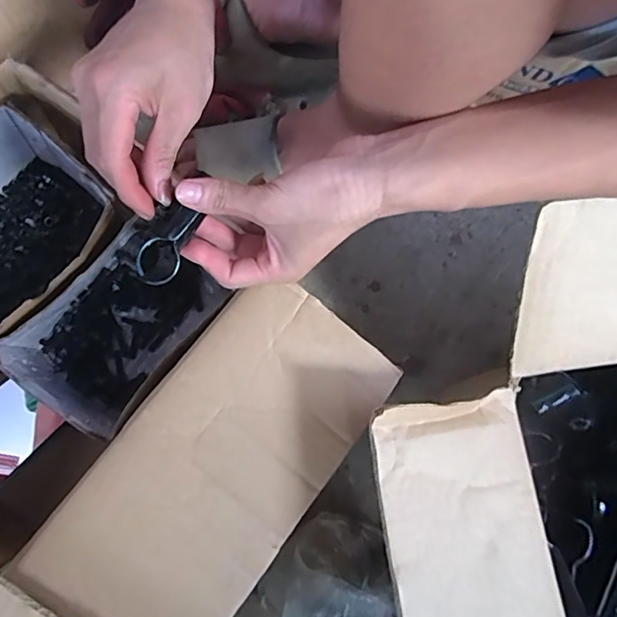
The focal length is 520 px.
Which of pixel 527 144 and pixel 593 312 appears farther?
pixel 593 312

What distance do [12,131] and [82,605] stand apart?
404 millimetres

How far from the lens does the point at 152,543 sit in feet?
1.163

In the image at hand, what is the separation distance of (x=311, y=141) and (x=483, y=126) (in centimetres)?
17.9

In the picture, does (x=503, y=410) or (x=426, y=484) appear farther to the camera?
(x=503, y=410)

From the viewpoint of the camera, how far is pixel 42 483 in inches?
16.78

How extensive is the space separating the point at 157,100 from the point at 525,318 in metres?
0.295

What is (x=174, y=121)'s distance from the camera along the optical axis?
304mm

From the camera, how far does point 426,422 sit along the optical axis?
36.6 cm

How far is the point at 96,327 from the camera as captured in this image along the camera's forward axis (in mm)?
486

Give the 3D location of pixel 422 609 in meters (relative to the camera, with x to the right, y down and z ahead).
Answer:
(0.062, 0.174, 0.330)

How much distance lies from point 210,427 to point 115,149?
20.4cm

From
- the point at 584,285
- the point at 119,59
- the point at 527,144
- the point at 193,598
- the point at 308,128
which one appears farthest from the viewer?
the point at 308,128

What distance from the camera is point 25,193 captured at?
0.490 metres

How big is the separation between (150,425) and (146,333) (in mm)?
153

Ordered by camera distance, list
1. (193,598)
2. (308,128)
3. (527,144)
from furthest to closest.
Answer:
(308,128) > (193,598) > (527,144)

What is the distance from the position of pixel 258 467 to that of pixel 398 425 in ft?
0.342

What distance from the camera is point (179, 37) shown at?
0.953 ft

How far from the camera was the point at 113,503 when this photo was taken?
1.152 feet

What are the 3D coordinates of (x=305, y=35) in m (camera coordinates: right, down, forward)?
(-0.006, -0.279, 0.516)

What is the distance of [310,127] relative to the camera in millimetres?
464

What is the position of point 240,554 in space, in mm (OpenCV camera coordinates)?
(-51, 169, 368)

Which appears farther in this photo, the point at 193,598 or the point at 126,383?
the point at 126,383
